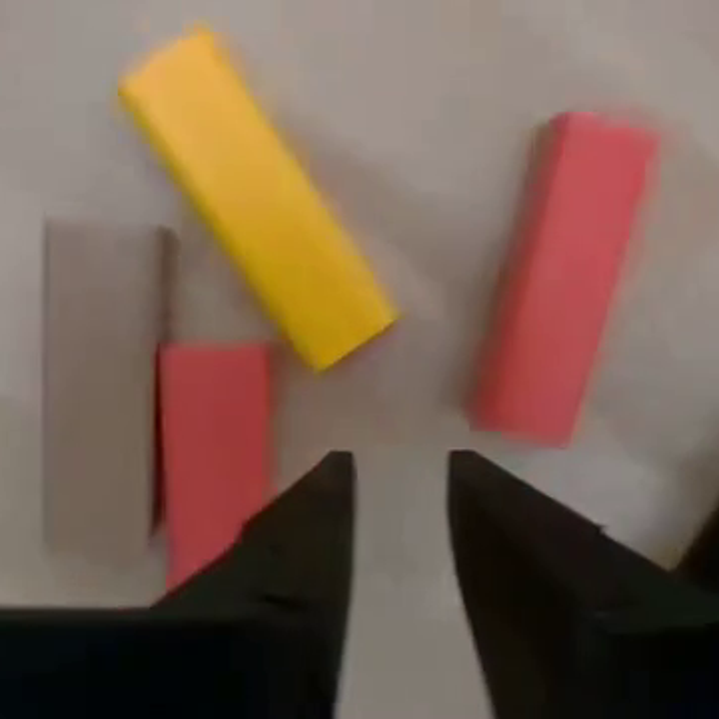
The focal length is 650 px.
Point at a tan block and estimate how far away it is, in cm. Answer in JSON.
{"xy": [104, 380], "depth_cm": 14.2}
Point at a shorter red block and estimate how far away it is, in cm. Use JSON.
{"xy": [214, 450], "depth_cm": 14.7}
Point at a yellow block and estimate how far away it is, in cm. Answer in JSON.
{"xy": [256, 194], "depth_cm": 13.7}
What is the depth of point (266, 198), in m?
0.138
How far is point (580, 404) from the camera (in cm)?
15.3
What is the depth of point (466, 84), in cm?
14.9
